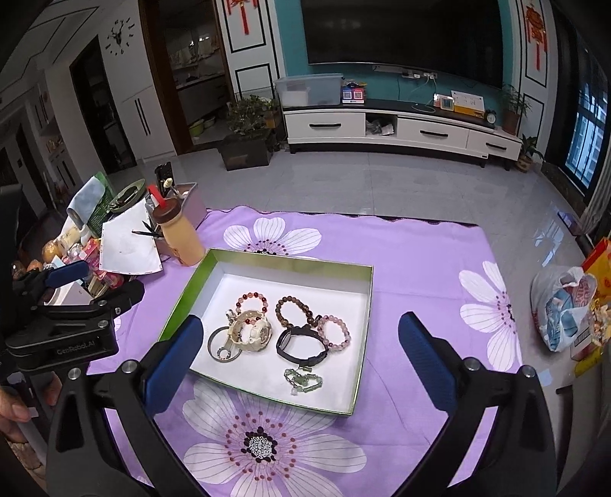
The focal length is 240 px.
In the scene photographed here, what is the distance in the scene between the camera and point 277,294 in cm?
39.3

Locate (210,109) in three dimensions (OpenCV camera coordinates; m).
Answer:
(-1.368, -2.062, 2.868)

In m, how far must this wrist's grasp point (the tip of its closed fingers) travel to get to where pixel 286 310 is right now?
0.251

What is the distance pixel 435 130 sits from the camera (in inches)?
54.12

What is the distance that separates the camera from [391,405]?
0.807 feet

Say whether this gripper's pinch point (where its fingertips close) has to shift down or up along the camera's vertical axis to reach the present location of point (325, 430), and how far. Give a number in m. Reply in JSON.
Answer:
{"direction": "down", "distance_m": 0.199}

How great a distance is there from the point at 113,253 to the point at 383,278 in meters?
0.565

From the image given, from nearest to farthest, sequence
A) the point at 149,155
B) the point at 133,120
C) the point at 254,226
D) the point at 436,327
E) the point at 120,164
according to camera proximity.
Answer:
1. the point at 436,327
2. the point at 254,226
3. the point at 133,120
4. the point at 149,155
5. the point at 120,164

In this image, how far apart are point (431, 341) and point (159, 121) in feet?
9.504

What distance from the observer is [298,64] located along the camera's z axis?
57.89 inches

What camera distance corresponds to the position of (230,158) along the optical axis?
170.5cm

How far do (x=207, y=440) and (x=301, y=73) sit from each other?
2142mm

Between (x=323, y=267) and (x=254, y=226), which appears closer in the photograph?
(x=323, y=267)

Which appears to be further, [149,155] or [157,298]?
[149,155]

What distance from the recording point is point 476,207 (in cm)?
116.3

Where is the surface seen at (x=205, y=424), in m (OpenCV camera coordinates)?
(-0.139, 0.253, 0.246)

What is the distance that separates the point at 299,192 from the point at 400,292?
1.139 m

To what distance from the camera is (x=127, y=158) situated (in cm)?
265.9

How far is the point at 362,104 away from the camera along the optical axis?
1.441 m

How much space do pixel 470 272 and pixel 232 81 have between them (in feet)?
7.136

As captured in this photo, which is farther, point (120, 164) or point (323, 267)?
point (120, 164)

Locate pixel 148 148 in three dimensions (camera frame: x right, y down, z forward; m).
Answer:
(-1.891, -1.232, 2.254)

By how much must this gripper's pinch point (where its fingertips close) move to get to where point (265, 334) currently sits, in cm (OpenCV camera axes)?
(-5.5, 9.1, 20.0)

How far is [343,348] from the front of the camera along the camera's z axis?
309 millimetres

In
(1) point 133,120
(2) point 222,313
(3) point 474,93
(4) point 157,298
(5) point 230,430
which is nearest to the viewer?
(5) point 230,430

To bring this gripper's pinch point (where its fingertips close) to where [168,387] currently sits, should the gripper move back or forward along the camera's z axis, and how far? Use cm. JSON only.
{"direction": "back", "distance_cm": 5.8}

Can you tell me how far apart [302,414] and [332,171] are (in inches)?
59.57
